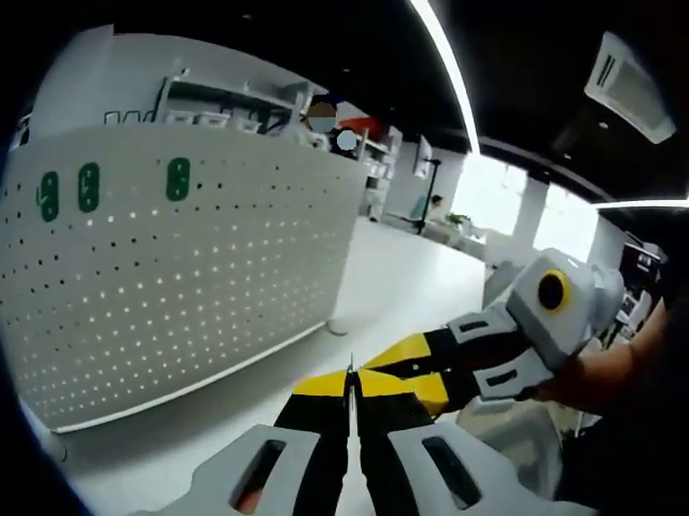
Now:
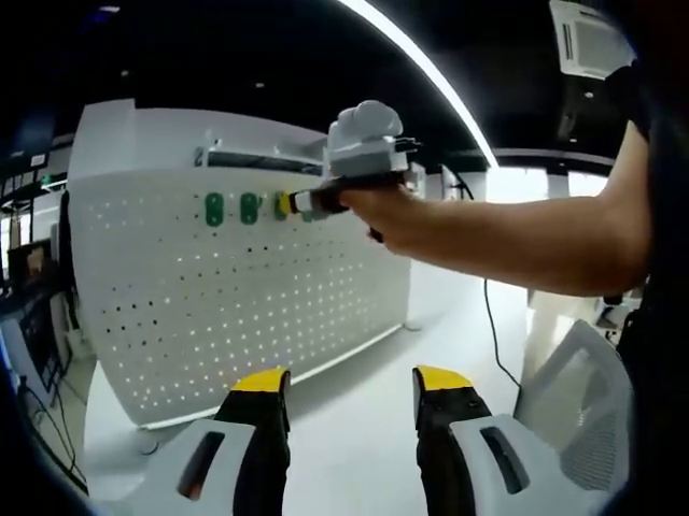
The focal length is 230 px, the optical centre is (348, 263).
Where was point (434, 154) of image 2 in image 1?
[416, 122]
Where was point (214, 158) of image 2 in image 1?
[177, 88]
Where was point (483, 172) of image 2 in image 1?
[463, 154]
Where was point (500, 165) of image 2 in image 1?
[481, 152]
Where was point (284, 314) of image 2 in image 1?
[150, 327]
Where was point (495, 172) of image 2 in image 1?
[475, 158]
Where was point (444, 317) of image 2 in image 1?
[379, 319]
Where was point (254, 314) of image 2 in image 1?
[112, 329]
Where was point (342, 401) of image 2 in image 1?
[226, 434]
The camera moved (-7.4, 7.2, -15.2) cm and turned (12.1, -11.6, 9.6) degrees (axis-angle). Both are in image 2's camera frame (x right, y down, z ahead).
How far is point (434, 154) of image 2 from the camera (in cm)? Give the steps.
Match in image 1: (416, 122)
Lens distortion: too large to triangulate
Depth ≈ 443.9 cm
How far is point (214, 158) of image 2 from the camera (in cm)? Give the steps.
Match in image 1: (177, 88)
Lens distortion: too large to triangulate
Depth ≈ 192.8 cm
